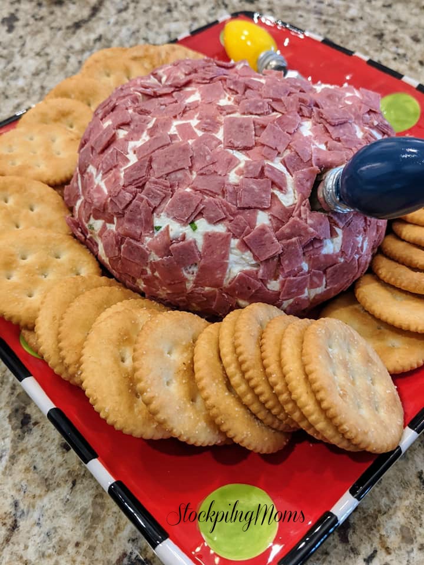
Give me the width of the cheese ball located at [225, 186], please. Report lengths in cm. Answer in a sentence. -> For the cheese ball located at [225, 186], the width is 12.3 centimeters.
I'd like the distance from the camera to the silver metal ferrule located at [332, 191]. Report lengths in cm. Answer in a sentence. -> Seen from the camera, the silver metal ferrule located at [332, 191] lies at a depth of 27.6 centimeters.
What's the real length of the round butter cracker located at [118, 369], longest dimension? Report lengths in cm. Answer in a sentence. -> The longest visible dimension of the round butter cracker located at [118, 369] is 4.6 centimeters.
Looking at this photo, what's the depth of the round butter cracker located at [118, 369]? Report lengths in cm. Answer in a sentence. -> Looking through the camera, the round butter cracker located at [118, 369] is about 27.4 centimeters away.
